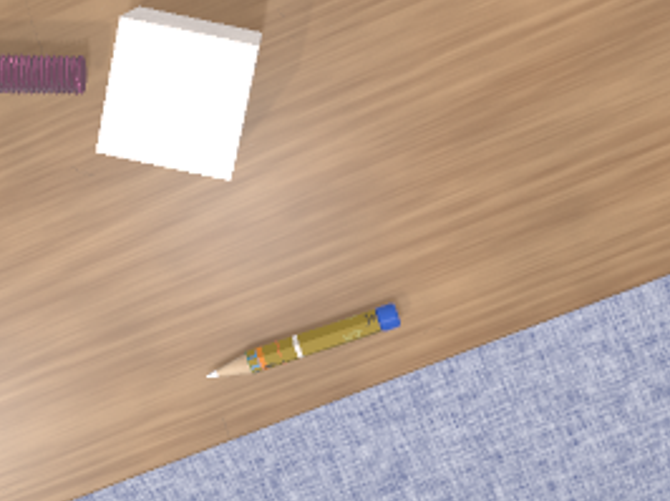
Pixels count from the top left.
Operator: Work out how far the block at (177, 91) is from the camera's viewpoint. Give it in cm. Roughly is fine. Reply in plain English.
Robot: It's about 39 cm away.
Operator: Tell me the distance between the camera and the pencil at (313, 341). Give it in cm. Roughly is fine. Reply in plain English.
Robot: About 46 cm from the camera.
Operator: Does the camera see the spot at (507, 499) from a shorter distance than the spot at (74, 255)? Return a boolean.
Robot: false
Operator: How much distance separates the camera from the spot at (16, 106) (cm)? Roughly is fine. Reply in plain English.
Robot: The depth is 44 cm.
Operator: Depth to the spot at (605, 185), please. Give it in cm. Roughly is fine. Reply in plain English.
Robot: Roughly 45 cm.
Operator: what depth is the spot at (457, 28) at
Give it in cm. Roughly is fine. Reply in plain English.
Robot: 43 cm, roughly.
